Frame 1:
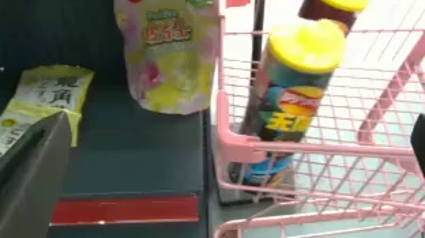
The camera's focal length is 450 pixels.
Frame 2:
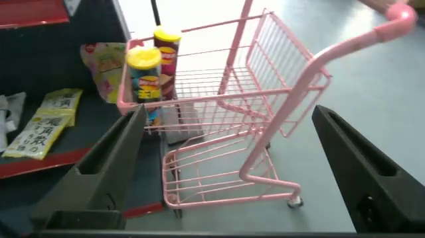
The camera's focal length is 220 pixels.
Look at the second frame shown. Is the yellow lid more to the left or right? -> left
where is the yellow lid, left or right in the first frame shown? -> right
